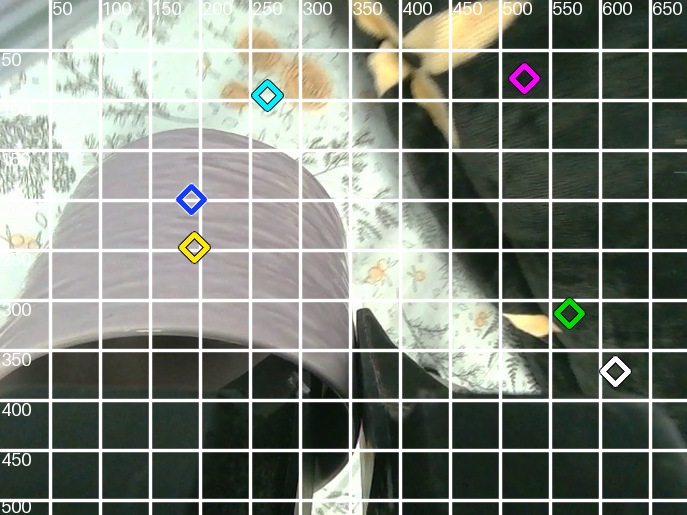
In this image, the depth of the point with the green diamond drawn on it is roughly 0.293 m.
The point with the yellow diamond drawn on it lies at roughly 0.089 m from the camera.
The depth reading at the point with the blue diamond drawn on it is 0.099 m.
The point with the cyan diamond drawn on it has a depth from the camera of 0.306 m.
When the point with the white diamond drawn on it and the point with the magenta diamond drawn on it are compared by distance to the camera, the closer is the point with the magenta diamond drawn on it.
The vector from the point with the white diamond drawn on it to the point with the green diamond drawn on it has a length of 0.056 m.
